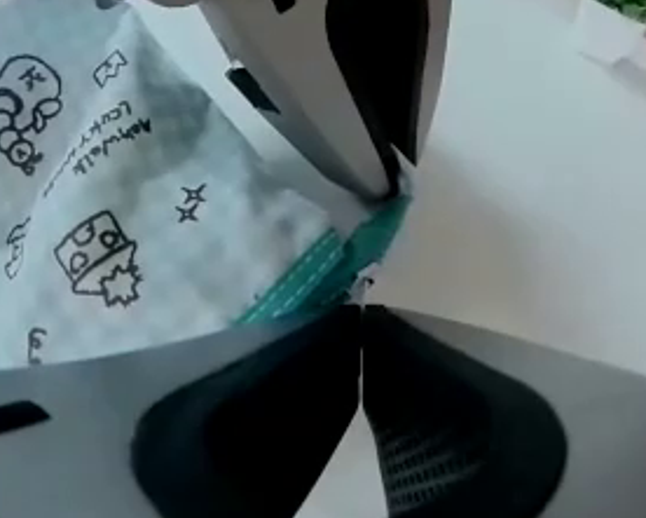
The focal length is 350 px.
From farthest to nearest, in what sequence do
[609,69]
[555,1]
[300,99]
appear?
[555,1] > [609,69] > [300,99]

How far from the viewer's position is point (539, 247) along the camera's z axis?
143 mm

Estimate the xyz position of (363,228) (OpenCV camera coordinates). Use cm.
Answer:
(1.5, -1.1, 13.2)

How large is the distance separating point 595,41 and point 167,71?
30.3 centimetres

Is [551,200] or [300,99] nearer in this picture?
[300,99]

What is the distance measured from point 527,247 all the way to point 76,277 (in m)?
0.17

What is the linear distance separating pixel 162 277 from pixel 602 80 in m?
0.31

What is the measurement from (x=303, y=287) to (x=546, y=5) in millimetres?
358

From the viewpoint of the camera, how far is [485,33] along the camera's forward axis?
21.3cm

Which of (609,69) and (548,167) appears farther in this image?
(609,69)

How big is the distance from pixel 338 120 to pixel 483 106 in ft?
0.39

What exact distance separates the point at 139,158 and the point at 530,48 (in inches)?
10.73

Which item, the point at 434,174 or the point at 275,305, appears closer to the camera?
the point at 275,305

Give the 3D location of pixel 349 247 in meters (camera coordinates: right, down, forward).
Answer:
(0.009, -0.004, 0.123)

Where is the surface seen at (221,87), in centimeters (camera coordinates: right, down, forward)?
(-6.0, -9.2, 18.0)

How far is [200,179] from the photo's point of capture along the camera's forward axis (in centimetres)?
12.3

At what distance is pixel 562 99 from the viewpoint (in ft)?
0.60

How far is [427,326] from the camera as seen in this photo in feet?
0.27

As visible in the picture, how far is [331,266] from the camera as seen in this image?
4.63 inches

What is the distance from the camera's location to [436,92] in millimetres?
128

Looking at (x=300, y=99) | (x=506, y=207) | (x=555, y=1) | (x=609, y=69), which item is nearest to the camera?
(x=300, y=99)

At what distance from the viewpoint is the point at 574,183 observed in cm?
15.7

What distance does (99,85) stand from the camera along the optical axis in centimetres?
11.7
